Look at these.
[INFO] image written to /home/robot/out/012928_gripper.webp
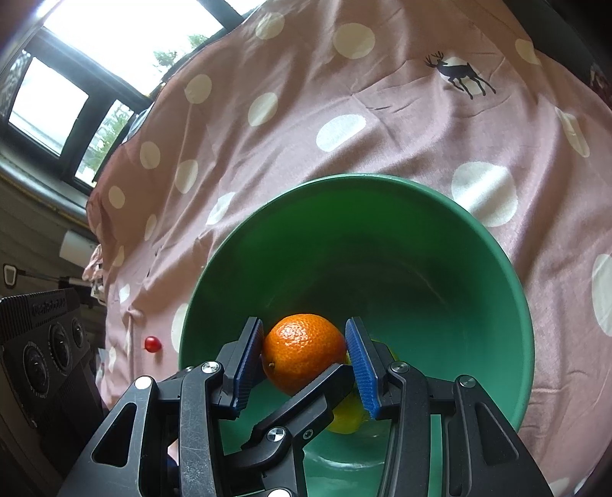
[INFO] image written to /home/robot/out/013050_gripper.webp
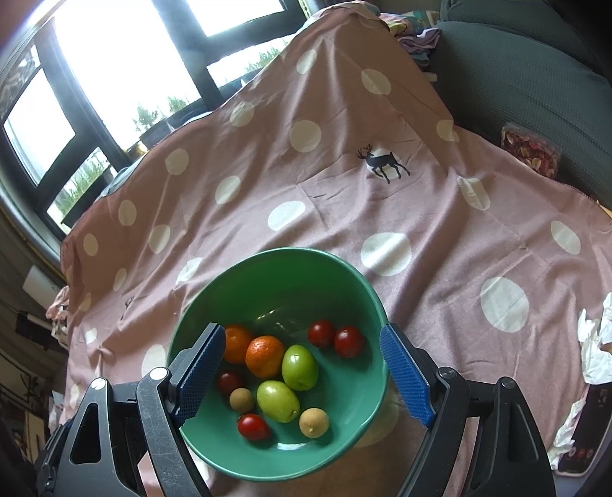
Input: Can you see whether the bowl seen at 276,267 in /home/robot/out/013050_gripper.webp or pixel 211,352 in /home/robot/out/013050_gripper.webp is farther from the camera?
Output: the bowl seen at 276,267 in /home/robot/out/013050_gripper.webp
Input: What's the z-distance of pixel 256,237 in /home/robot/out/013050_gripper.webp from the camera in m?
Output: 0.377 m
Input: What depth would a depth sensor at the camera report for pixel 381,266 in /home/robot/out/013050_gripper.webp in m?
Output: 0.267 m
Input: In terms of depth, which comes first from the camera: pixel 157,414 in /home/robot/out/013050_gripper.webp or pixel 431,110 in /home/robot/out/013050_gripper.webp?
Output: pixel 157,414 in /home/robot/out/013050_gripper.webp
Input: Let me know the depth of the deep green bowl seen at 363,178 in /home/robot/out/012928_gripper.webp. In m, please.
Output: 0.116 m
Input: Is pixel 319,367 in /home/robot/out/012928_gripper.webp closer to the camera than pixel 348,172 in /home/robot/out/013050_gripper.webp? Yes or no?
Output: yes
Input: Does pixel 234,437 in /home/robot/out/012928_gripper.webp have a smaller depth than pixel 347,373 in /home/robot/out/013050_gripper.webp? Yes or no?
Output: yes
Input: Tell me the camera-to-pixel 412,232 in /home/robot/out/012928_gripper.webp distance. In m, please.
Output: 0.122 m
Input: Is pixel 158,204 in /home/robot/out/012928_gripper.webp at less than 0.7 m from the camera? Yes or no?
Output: yes
